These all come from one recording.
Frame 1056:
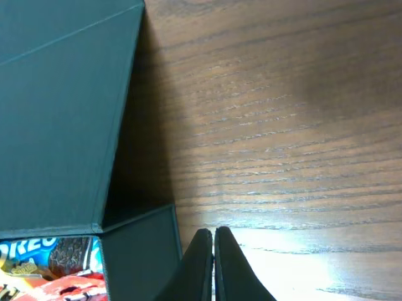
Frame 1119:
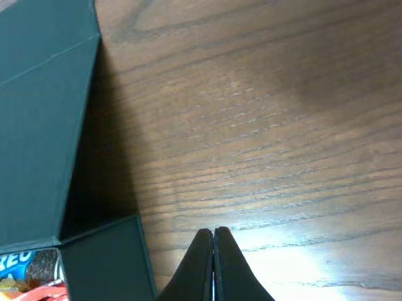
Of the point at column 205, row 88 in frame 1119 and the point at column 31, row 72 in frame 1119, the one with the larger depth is the point at column 31, row 72 in frame 1119.
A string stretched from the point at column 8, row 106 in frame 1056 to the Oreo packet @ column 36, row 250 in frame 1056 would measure thirteen centimetres.
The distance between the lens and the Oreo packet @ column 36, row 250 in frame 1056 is twenty-one centimetres.
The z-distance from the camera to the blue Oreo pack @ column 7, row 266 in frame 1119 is twenty-four centimetres.
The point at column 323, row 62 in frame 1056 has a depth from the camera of seventeen centimetres.
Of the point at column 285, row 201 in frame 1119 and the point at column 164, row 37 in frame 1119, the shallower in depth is the point at column 285, row 201 in frame 1119.
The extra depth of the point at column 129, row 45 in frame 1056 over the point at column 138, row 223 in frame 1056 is three centimetres.
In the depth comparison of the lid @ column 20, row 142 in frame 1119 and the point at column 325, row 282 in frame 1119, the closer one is the point at column 325, row 282 in frame 1119.
